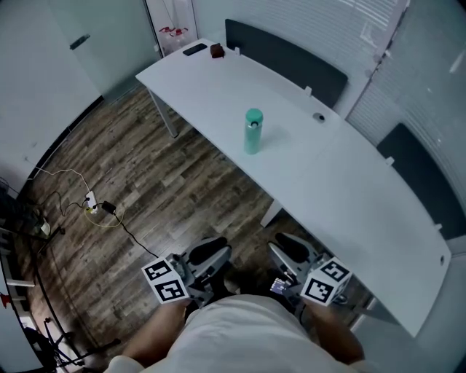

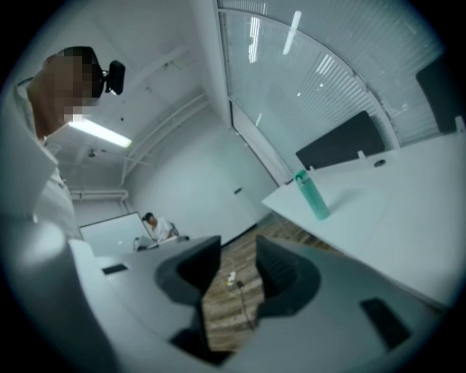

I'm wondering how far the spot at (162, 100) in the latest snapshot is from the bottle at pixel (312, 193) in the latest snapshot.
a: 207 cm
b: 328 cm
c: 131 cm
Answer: b
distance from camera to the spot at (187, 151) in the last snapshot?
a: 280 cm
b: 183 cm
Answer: a
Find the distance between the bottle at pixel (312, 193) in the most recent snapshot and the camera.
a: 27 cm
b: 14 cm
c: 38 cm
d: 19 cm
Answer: c
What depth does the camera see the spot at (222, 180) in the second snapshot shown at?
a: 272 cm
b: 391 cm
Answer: a
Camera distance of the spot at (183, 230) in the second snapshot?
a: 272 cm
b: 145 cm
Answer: a
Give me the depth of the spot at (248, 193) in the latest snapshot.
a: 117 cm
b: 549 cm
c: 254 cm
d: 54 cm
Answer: c
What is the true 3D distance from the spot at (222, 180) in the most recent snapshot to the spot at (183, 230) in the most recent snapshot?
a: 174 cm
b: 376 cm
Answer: a
